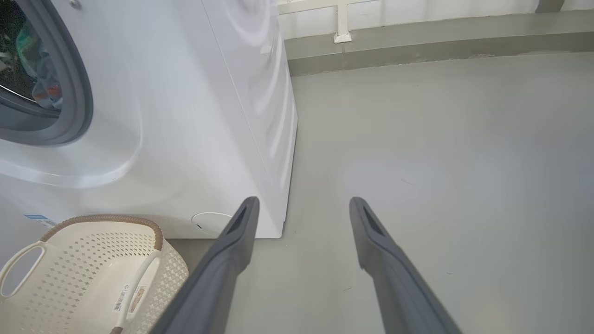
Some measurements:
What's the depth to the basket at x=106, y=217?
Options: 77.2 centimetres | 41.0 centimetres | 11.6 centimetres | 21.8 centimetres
41.0 centimetres

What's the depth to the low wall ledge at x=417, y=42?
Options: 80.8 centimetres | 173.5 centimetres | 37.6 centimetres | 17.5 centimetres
80.8 centimetres

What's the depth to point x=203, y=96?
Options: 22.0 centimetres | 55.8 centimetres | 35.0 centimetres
22.0 centimetres

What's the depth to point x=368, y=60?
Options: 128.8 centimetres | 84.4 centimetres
84.4 centimetres

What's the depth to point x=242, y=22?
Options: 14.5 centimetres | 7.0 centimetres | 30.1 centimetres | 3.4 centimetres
30.1 centimetres

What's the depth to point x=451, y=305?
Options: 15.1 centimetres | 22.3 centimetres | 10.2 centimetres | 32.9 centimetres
32.9 centimetres

